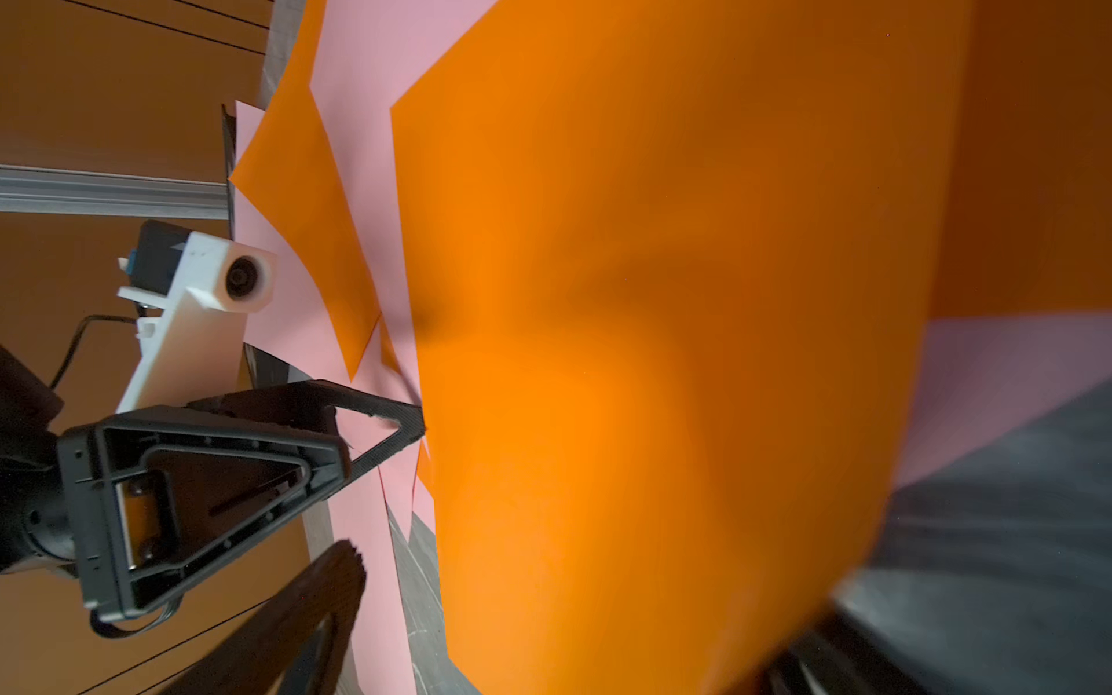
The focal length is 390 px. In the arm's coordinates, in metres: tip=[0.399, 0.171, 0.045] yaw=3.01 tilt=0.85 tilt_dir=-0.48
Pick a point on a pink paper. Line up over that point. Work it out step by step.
Pink paper: at (1002, 370)
Going straight down, the gripper lands at: (634, 499)
Gap right in the picture ≈ 0.066 m
Gap up in the picture ≈ 0.052 m
Picture right, in the arm's axes = (cos(yaw), sin(yaw)) = (cos(3.01), sin(3.01)) = (-0.991, 0.131)
Picture up, in the arm's axes = (-sin(yaw), cos(yaw)) = (-0.131, -0.991)
Move = gap right * picture right + gap up * picture up = 0.066 * (-0.991, 0.131) + 0.052 * (-0.131, -0.991) = (-0.072, -0.043) m
Target = tip + move = (0.399, 0.171) + (-0.072, -0.043) = (0.327, 0.128) m
Length of the move = sqrt((-0.072)^2 + (-0.043)^2) = 0.084 m
Lined up to begin with (within 0.02 m)? 0.084 >= 0.02, so no
